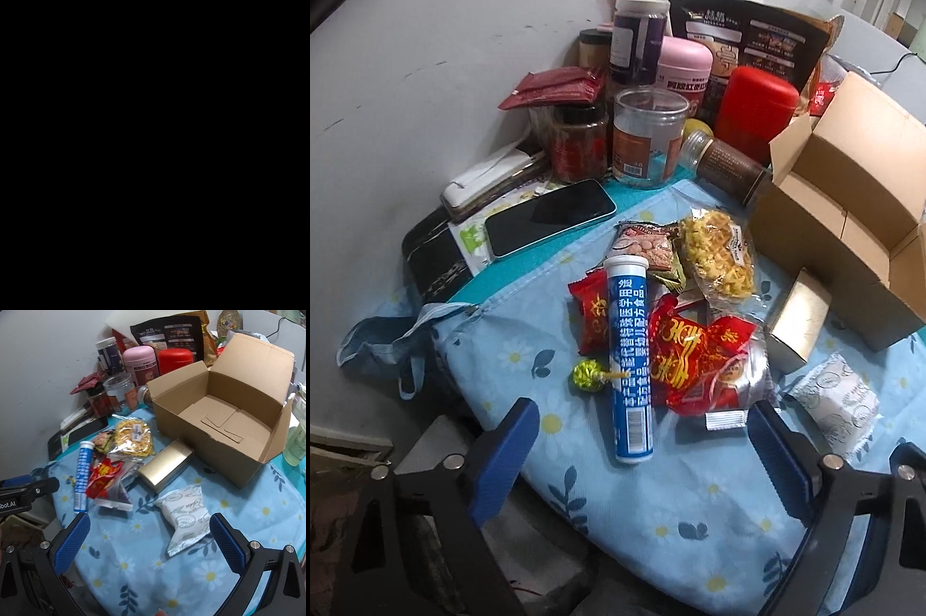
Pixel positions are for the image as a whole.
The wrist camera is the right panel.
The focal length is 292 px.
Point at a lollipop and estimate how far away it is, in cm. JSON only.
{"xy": [587, 374], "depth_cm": 20.9}
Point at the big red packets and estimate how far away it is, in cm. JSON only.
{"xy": [698, 355], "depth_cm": 22.2}
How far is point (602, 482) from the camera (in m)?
0.196
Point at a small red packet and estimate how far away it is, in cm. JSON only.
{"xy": [592, 315], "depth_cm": 22.3}
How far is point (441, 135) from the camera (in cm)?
24.0
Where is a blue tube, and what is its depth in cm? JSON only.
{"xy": [630, 351], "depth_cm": 19.5}
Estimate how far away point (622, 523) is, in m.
0.183
